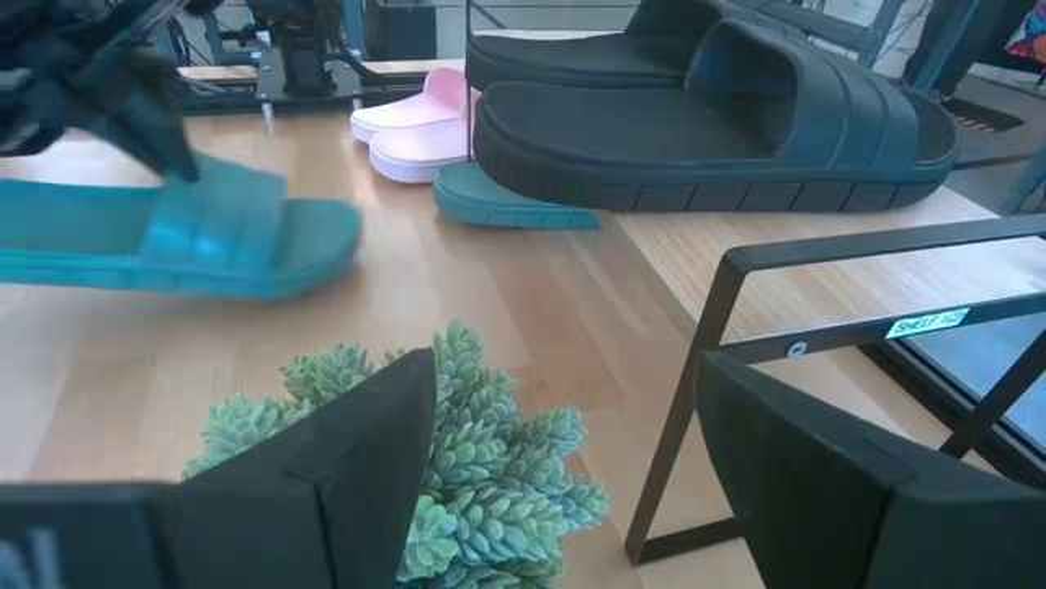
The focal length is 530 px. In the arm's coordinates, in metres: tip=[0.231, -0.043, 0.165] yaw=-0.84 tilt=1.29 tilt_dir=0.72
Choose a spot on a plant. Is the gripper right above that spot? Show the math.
Plant: pixel (502, 501)
Spot straight below the gripper: (547, 539)
Offset right in the picture ≈ -0.013 m
Offset up in the picture ≈ 0.009 m
Picture right, in the arm's axes = (cos(yaw), sin(yaw)) = (cos(-0.84), sin(-0.84)) = (0.667, -0.745)
Picture up, in the arm's axes = (-sin(yaw), cos(yaw)) = (0.745, 0.667)
Move = offset right · picture right + offset up · picture up = -0.013 · (0.667, -0.745) + 0.009 · (0.745, 0.667) = (-0.002, 0.016) m
New position = tip + move = (0.231, -0.043) + (-0.002, 0.016) = (0.229, -0.027) m
Distance to move = √((-0.002)² + 0.016²) = 0.016 m
Lined up (within 0.02 m)? 0.016 < 0.02, so yes
